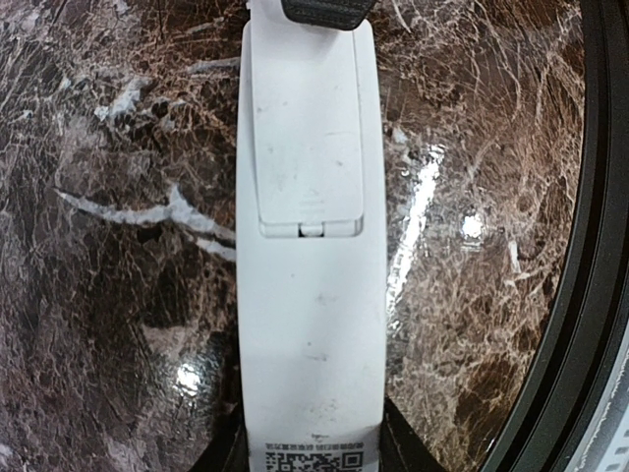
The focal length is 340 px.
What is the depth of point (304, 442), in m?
0.075
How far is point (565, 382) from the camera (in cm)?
10.2
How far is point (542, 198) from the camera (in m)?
0.102
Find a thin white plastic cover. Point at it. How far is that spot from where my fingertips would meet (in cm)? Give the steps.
Where the fingertips would meet: at (314, 415), depth ≈ 9.2 cm
Thin white plastic cover: at (307, 133), depth ≈ 7.4 cm
Forward = object depth − fingertip depth = 7.4 − 9.2 = -1.8 cm
Right of the fingertips ≈ -0.2 cm
Down from the fingertips ≈ -7.7 cm
Total distance = √(forward² + right² + down²) = √((-1.8)² + (-0.2)² + (-7.7)²) = 7.9 cm
